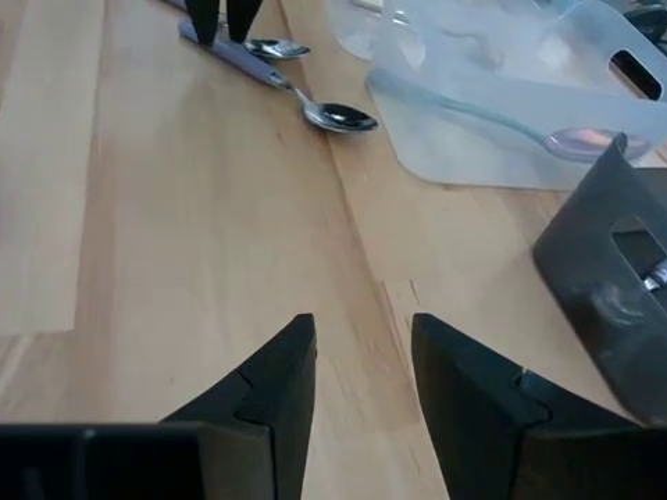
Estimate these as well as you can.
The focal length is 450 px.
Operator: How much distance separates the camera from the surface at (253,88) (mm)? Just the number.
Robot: 306
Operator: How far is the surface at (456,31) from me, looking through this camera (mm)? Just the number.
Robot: 449
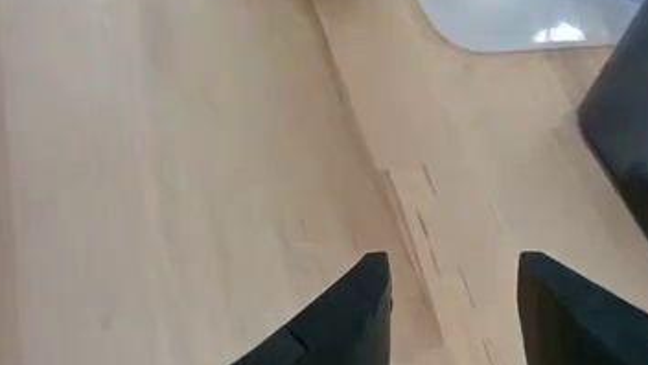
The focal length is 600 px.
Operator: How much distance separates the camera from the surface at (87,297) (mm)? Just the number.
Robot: 192
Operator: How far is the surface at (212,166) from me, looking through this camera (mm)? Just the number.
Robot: 225
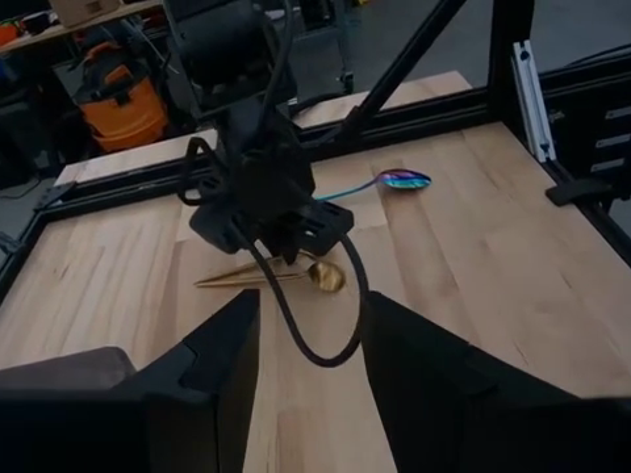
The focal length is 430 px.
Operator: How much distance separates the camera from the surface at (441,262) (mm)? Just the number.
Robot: 463
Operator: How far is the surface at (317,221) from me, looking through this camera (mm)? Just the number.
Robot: 394
